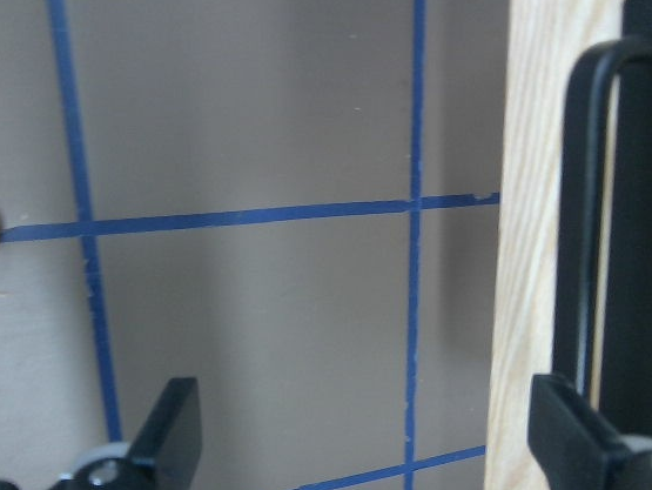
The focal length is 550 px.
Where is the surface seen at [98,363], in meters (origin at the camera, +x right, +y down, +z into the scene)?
(-0.158, 0.082, 0.379)

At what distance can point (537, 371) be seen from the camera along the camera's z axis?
249mm

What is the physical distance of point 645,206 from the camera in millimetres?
174

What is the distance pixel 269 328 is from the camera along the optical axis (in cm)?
41.4

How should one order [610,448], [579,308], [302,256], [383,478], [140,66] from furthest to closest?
[383,478]
[302,256]
[140,66]
[579,308]
[610,448]

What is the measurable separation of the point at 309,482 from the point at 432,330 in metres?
0.164

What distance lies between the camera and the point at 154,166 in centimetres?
36.2

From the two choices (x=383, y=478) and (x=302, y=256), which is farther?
(x=383, y=478)

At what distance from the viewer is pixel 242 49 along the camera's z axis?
36.4 cm

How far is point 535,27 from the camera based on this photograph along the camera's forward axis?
226 millimetres

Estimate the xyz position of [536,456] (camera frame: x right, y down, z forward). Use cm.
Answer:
(5.4, 5.4, 14.0)

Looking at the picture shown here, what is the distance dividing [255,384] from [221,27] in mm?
256

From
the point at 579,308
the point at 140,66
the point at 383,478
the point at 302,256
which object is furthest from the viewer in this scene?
the point at 383,478

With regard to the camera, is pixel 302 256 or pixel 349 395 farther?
pixel 349 395

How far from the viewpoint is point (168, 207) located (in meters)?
0.371

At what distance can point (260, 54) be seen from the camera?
36.8 cm

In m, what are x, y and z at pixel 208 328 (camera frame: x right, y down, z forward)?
(-0.086, 0.061, 0.399)

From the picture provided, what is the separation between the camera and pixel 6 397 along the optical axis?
1.195ft

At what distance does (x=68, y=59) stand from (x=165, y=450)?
0.296 meters

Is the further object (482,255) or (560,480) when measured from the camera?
(482,255)

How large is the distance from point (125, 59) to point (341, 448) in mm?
339

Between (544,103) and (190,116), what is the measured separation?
0.740 ft

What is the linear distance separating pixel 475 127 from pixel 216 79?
0.661 feet
